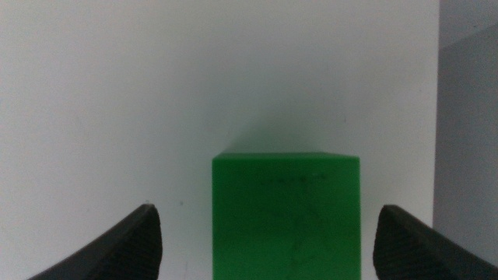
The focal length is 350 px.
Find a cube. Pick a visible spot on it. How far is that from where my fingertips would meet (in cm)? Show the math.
Where the fingertips would meet: pixel (268, 233), depth ≈ 11.9 cm
Cube: pixel (285, 214), depth ≈ 11.8 cm
Ahead = object depth − fingertip depth = 11.8 − 11.9 = -0.1 cm
Right of the fingertips ≈ 0.6 cm
Down from the fingertips ≈ -0.6 cm
Total distance = √(ahead² + right² + down²) = √((-0.1)² + 0.6² + (-0.6)²) = 0.9 cm
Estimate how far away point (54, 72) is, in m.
0.169
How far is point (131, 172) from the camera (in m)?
0.171
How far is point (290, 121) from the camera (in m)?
0.169
